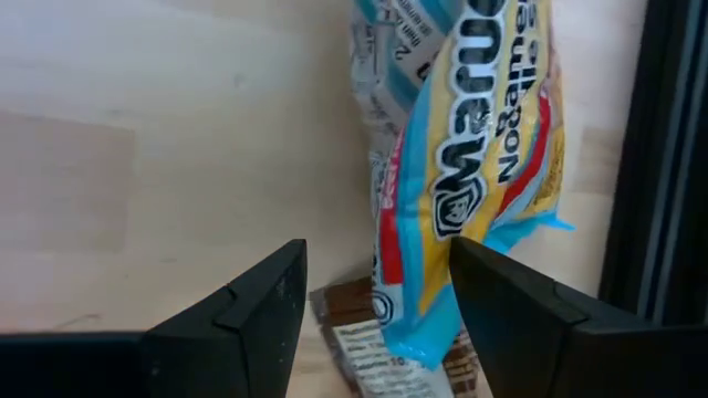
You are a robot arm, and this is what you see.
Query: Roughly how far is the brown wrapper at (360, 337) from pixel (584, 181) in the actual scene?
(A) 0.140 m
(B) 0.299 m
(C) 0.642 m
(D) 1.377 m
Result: (A)
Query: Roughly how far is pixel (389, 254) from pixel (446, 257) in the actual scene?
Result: 0.018 m
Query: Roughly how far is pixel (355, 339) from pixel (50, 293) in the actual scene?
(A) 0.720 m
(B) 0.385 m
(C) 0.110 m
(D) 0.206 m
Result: (C)
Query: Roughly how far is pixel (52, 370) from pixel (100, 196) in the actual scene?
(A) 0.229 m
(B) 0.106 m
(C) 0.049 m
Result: (B)
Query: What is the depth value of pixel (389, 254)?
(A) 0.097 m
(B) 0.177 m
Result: (A)
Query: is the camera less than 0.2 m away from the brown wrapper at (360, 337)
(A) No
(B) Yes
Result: (B)
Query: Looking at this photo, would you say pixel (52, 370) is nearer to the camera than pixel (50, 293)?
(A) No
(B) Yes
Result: (B)
